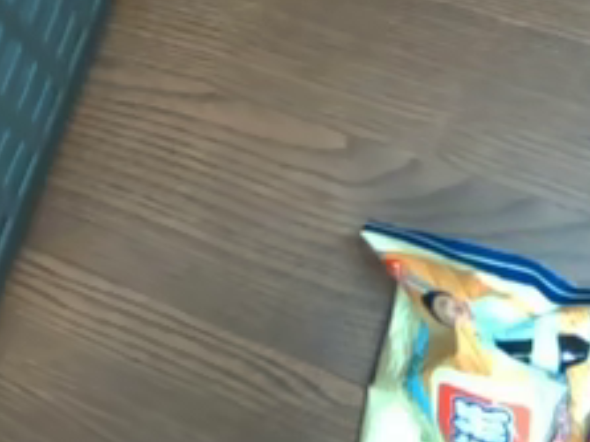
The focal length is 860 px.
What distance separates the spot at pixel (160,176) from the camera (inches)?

19.1

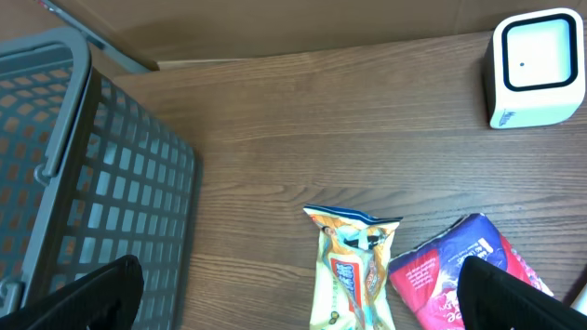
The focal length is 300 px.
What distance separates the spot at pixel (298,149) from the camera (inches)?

20.0

